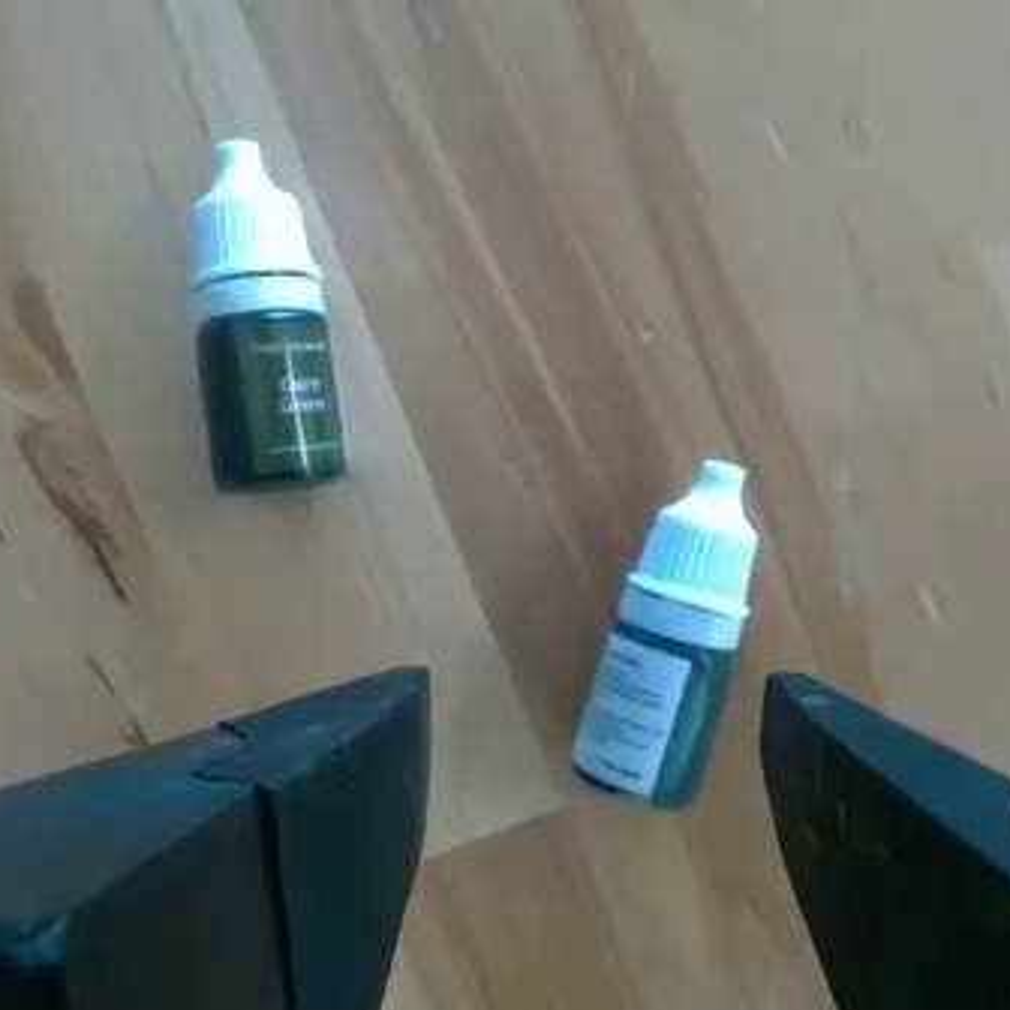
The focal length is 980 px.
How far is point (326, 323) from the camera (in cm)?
14.8
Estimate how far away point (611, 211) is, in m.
0.145
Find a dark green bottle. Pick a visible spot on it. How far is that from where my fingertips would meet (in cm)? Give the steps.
Where the fingertips would meet: pixel (614, 708), depth ≈ 10.9 cm
Dark green bottle: pixel (269, 359), depth ≈ 13.1 cm
Ahead = object depth − fingertip depth = 13.1 − 10.9 = 2.2 cm
Right of the fingertips ≈ -4.4 cm
Down from the fingertips ≈ -4.3 cm
Total distance = √(ahead² + right² + down²) = √(2.2² + (-4.4)² + (-4.3)²) = 6.5 cm
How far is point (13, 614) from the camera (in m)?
0.153
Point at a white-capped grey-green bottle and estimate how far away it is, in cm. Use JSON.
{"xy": [656, 668], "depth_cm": 13.1}
